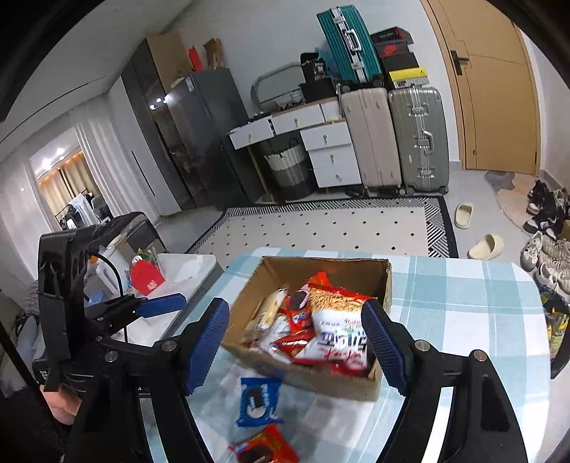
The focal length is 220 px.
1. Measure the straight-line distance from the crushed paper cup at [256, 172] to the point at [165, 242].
not in frame
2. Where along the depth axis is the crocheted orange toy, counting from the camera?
no crocheted orange toy in view
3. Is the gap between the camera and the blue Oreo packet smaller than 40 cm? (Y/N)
Y
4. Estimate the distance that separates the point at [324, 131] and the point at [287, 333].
around 175.9 cm
